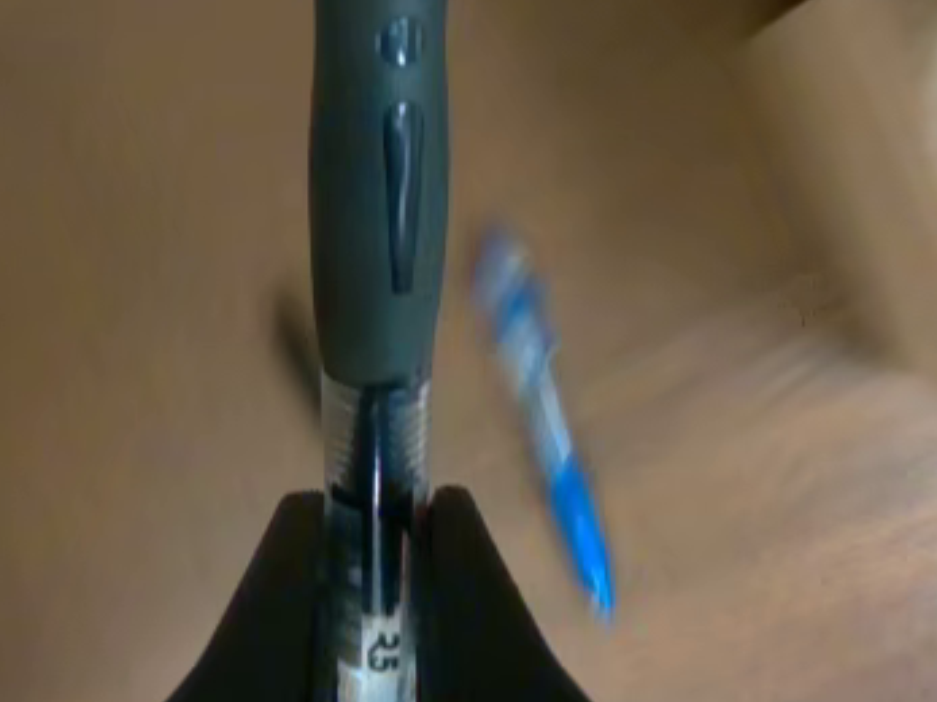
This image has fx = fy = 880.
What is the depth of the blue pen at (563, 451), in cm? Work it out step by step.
Real size ≈ 13.7 cm
Edges: (487, 238), (612, 586)
Size in pixels = √((612 - 487)² + (586 - 238)²) = 370 px
Depth = focal length × real size / size in pixels = 880 × 13.7 / 370 = 32.6 cm
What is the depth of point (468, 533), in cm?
8.1
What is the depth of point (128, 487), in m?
0.35
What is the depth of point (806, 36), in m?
0.26
